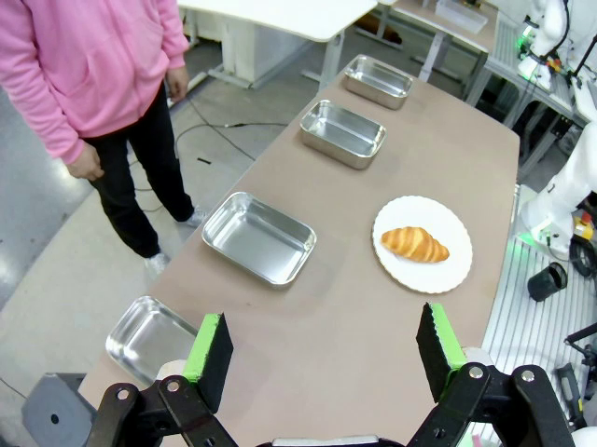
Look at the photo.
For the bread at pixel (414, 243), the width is 6.6 centimeters.
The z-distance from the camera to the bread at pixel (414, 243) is 62.3 centimeters.
